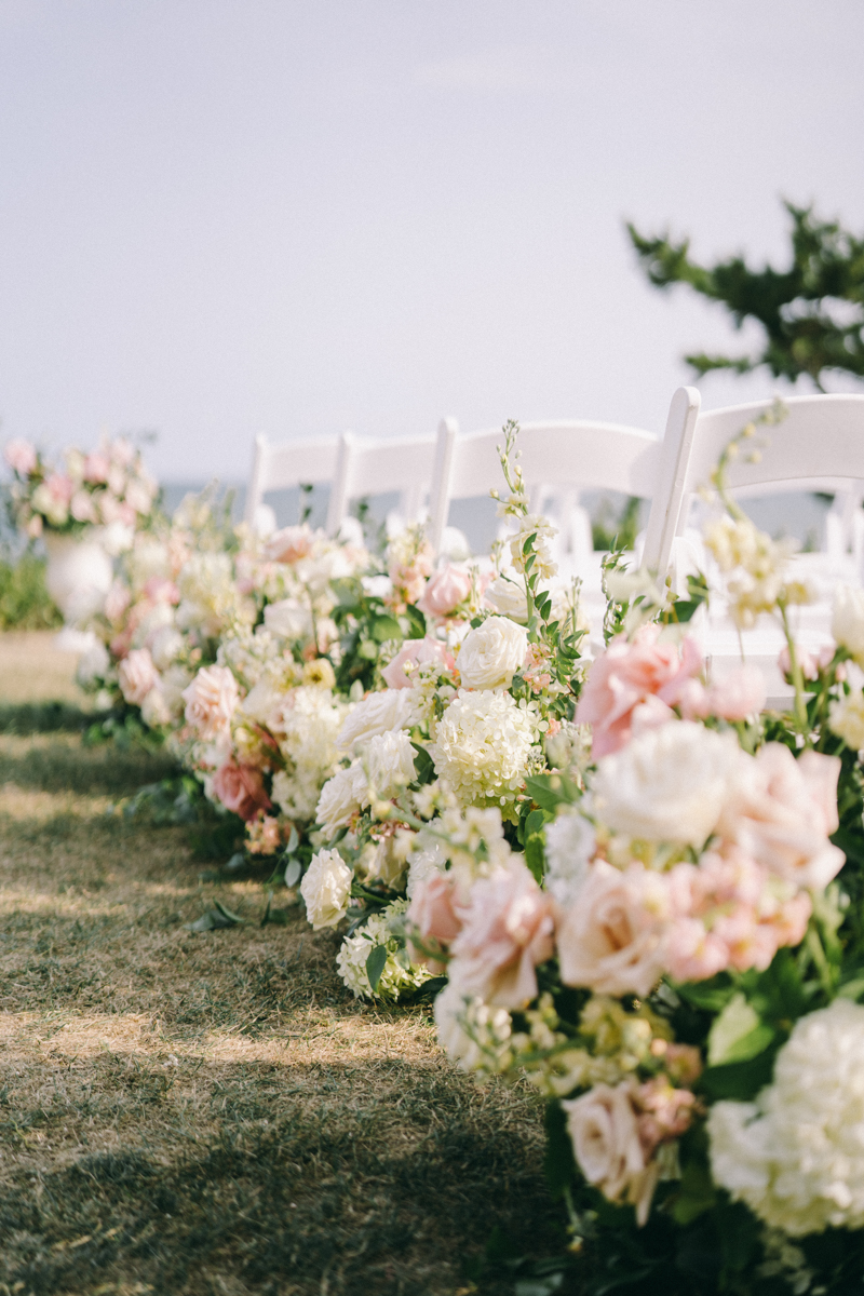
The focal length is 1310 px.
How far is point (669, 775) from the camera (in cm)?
93.7
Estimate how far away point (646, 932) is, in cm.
95.1
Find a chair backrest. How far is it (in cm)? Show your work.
Position in the image: (541, 462)
Opposite edges: (435, 473), (658, 449)
Size in the image = sqrt((658 - 435)**2 + (473 - 449)**2) = 224 px
True size ~ 29.7 cm
Depth = focal length * true size / size in the image = 1310 * 29.7 / 224 = 173.7 cm
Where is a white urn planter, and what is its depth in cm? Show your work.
Position in the image: (77, 583)
Opposite edges: (77, 536), (78, 650)
Size in the image = sqrt((78 - 77)**2 + (650 - 536)**2) = 114 px
True size ~ 33.0 cm
Depth = focal length * true size / size in the image = 1310 * 33.0 / 114 = 379.2 cm
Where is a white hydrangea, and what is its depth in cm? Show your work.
Position in the image: (307, 750)
Opposite edges: (294, 818), (316, 686)
Size in the image = sqrt((316 - 294)**2 + (818 - 686)**2) = 134 px
True size ~ 18.4 cm
Depth = focal length * true size / size in the image = 1310 * 18.4 / 134 = 179.9 cm
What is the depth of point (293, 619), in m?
1.95
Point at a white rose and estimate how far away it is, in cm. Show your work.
Position in the image: (667, 783)
Opposite edges: (597, 812), (741, 753)
Size in the image = sqrt((741 - 597)**2 + (812 - 753)**2) = 156 px
True size ~ 11.2 cm
Depth = focal length * true size / size in the image = 1310 * 11.2 / 156 = 94.1 cm
